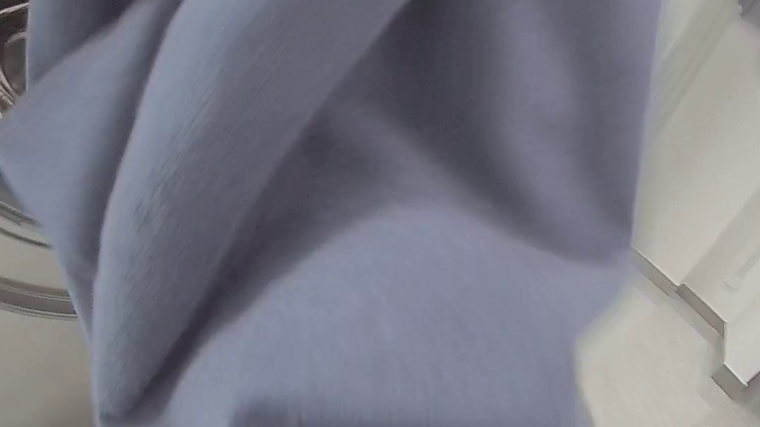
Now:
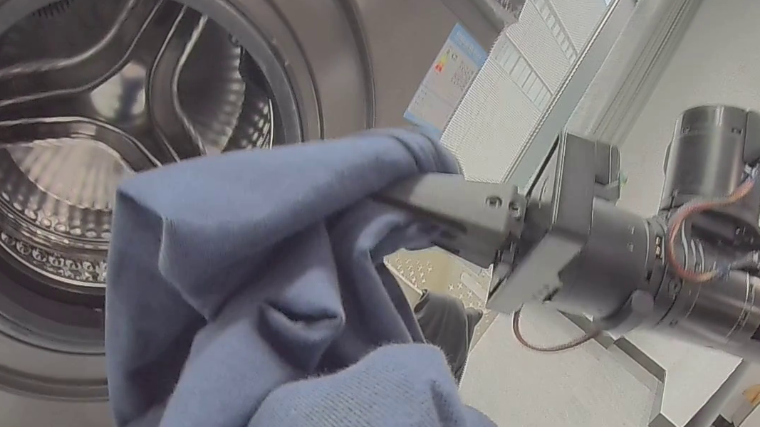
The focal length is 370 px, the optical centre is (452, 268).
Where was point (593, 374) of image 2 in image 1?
[655, 319]
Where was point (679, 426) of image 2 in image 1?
[743, 380]
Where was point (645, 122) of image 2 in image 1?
[720, 54]
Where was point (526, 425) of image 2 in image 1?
[595, 364]
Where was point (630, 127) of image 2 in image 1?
[704, 58]
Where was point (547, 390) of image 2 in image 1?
[613, 330]
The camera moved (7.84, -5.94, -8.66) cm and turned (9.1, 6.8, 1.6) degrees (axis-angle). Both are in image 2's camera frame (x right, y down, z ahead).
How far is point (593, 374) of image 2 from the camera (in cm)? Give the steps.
Same point in image 1: (655, 319)
Lens distortion: too large to triangulate
Estimated depth ≈ 178.2 cm
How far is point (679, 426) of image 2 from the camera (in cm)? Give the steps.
Same point in image 1: (743, 380)
Lens distortion: too large to triangulate
Estimated depth ≈ 143.5 cm
